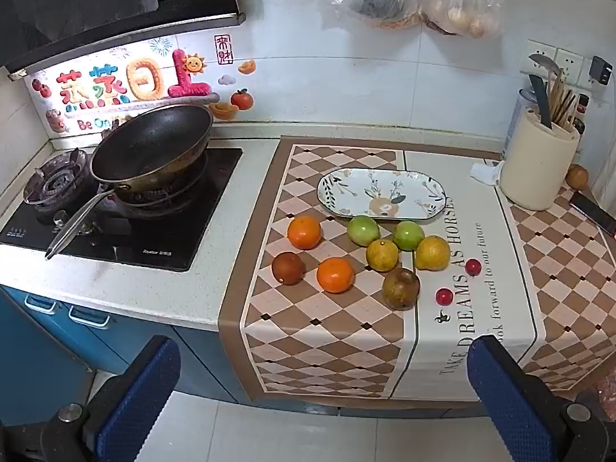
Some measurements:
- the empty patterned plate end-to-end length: 282 mm
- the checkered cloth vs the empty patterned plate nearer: the checkered cloth
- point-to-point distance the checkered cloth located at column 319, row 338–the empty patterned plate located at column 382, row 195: 350 mm
